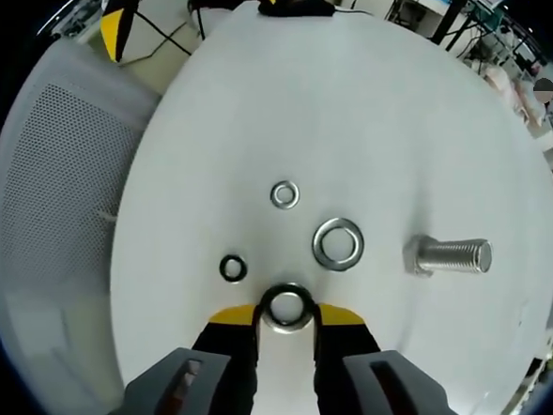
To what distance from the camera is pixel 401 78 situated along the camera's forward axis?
152mm

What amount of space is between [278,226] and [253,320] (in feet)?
0.203

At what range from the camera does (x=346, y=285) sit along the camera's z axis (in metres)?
0.118

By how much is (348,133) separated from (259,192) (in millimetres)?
81

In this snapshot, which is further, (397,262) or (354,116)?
(354,116)

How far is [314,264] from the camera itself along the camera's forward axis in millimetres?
122

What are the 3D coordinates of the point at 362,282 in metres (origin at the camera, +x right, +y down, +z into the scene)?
(0.058, 0.049, 0.118)

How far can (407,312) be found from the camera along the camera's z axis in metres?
0.110

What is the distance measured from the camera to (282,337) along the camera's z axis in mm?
112

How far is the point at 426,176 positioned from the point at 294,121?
118mm

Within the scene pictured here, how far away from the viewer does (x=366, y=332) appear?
0.066 meters

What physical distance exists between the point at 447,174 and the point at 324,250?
0.138m

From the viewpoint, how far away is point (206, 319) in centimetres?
11.7

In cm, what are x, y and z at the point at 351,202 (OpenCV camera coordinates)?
(5.1, -0.4, 12.8)

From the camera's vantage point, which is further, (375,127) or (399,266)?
(375,127)

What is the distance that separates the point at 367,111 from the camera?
5.62 inches

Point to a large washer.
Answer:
[287, 292]
